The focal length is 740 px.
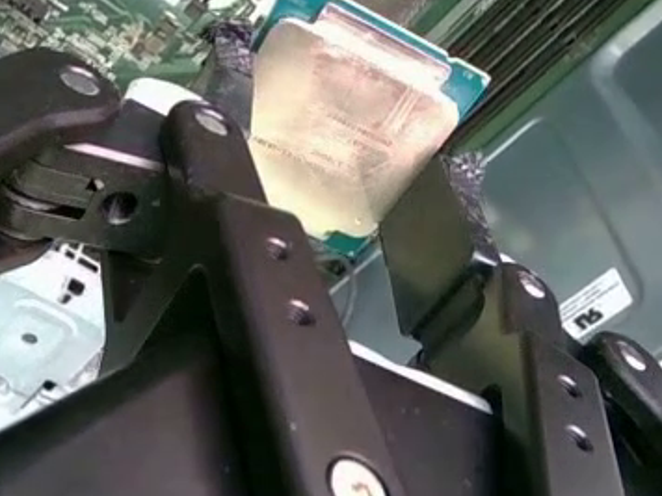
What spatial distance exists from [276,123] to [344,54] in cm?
1.9

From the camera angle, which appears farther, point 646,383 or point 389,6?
point 389,6

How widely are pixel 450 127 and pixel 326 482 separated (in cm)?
9.9

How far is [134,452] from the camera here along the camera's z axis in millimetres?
63

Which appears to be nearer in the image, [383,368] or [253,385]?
[253,385]

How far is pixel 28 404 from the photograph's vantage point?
309 millimetres

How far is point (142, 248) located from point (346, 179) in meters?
0.058

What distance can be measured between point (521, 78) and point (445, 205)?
0.606 ft

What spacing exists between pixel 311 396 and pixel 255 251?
0.80 inches

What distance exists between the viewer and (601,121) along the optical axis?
281mm

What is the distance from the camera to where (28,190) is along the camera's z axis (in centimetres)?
9.6

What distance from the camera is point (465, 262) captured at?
131mm

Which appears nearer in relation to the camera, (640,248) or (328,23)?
(328,23)

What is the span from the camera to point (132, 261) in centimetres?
10.8

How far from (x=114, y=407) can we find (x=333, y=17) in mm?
93

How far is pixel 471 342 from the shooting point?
0.391ft

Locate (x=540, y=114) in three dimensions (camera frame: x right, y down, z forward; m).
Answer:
(0.087, -0.056, 0.313)

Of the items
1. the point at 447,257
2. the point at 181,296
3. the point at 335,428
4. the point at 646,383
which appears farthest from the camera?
the point at 447,257

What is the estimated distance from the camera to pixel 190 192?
94mm

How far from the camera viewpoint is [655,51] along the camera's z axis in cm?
28.2

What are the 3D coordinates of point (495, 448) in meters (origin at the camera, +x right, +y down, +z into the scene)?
(0.019, 0.024, 0.091)

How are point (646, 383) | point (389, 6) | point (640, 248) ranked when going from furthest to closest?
1. point (389, 6)
2. point (640, 248)
3. point (646, 383)

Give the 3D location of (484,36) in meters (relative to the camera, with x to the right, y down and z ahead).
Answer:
(0.061, -0.085, 0.294)
